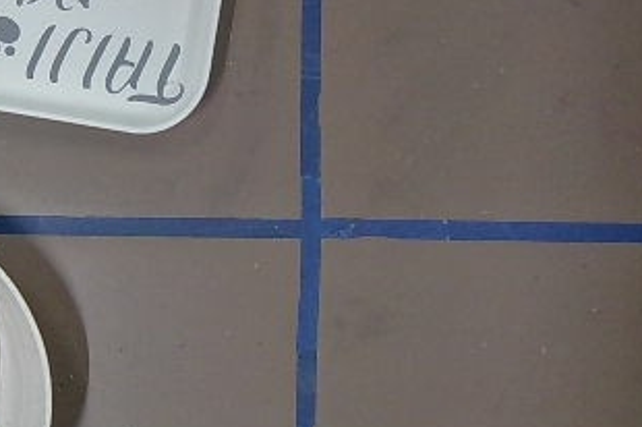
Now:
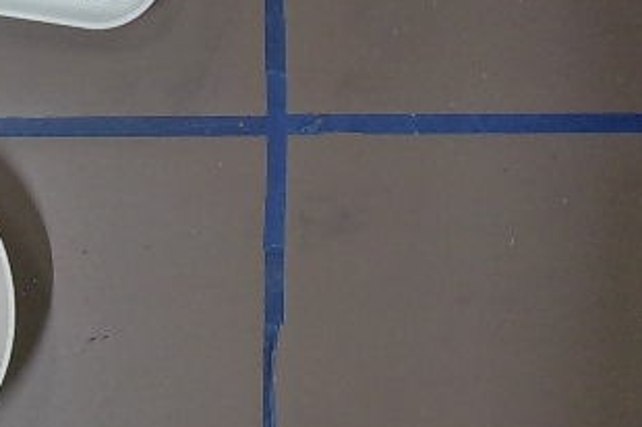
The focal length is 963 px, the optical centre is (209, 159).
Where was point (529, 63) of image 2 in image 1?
[558, 173]
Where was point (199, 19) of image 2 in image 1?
[238, 126]
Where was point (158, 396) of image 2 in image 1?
out of view
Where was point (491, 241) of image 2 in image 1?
[523, 348]
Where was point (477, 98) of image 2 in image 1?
[507, 206]
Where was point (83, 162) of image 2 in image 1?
[122, 261]
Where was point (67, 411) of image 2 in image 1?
out of view
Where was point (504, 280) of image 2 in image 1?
[535, 388]
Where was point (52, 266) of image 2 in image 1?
[89, 362]
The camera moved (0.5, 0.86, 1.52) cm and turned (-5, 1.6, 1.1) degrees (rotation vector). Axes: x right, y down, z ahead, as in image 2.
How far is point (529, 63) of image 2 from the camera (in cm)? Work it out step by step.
In image 1: (558, 173)
Lens distortion: small
With the camera's turn undone = (558, 173) rotated by (5, -1.6, -1.1) degrees = (528, 83)
Disparity in y = 83 - 63 = 20 px
Pixels from centre = 83 - 159 = -76 px
Depth = (focal length * move down - pixels from centre * move ahead) / disparity = (963 * 0.86 - (-76) * 1.52) / 20 = (828.18 - (-115.52)) / 20 = 943.7 / 20 = 47.2 cm
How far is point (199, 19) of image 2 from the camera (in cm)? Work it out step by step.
In image 1: (238, 126)
Lens distortion: small
With the camera's turn undone = (238, 126) rotated by (5, -1.6, -1.1) degrees = (210, 41)
Disparity in y = 41 - 19 = 22 px
Pixels from centre = 41 - 159 = -118 px
Depth = (focal length * move down - pixels from centre * move ahead) / disparity = (963 * 0.86 - (-118) * 1.52) / 22 = (828.18 - (-179.36)) / 22 = 1007.54 / 22 = 45.8 cm
